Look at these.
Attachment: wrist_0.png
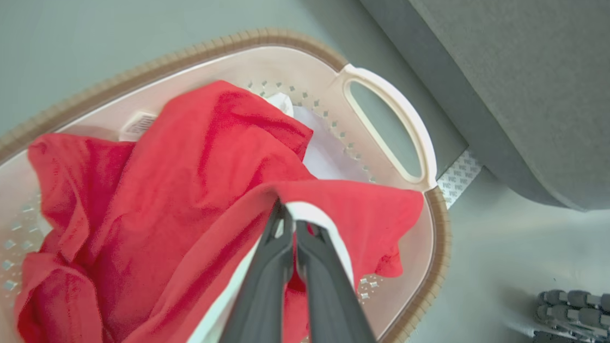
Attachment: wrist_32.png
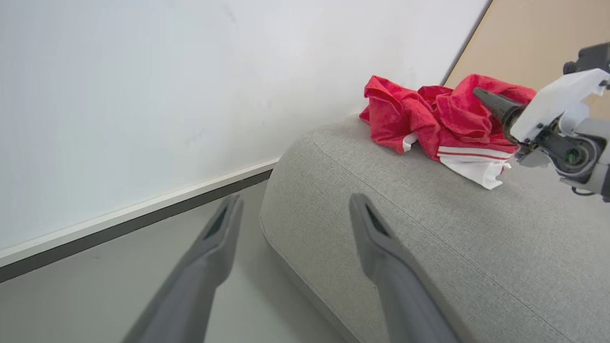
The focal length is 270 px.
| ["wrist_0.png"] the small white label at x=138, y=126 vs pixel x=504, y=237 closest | the small white label at x=138, y=126 |
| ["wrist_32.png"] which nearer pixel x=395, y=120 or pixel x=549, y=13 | pixel x=395, y=120 |
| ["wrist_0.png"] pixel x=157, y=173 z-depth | 18.6 cm |
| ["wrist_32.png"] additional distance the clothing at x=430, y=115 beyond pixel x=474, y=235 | 6.4 cm |
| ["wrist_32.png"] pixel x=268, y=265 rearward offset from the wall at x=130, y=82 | 19.5 cm |
